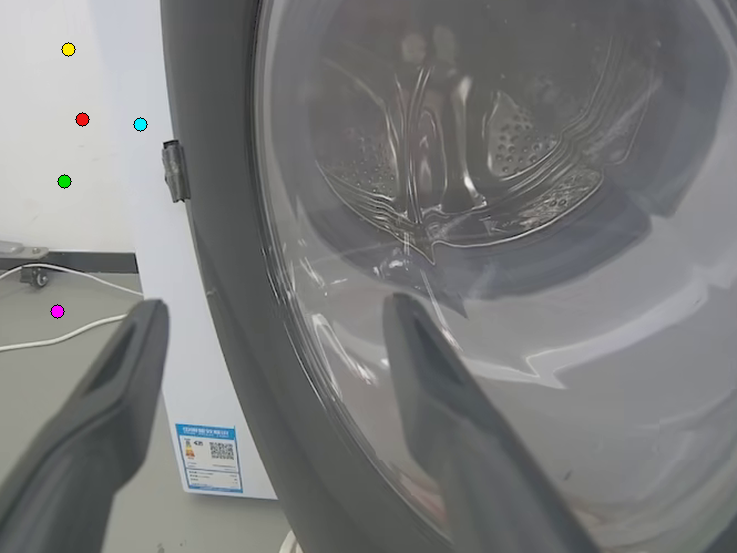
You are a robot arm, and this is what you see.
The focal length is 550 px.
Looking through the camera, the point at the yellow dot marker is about 95.4 centimetres away.
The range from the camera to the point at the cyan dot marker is 41.6 centimetres.
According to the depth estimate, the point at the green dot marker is 108.7 centimetres from the camera.
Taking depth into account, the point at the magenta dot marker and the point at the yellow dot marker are 51.6 centimetres apart.
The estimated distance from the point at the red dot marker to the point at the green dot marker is 15.0 centimetres.
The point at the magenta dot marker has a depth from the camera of 104.9 centimetres.
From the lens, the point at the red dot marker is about 102.1 centimetres away.
